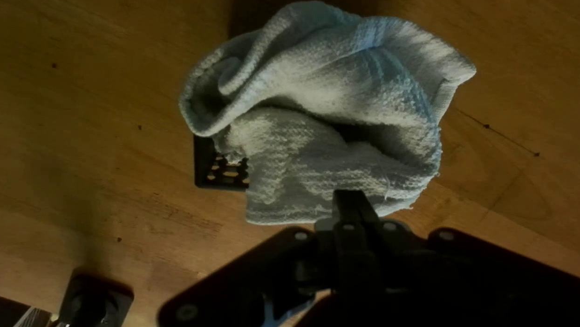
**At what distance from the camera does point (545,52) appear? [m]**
0.323 metres

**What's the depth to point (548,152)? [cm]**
36.4 centimetres

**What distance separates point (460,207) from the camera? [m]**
0.391 metres

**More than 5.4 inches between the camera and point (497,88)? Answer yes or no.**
yes

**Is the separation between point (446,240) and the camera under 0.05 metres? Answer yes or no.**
no

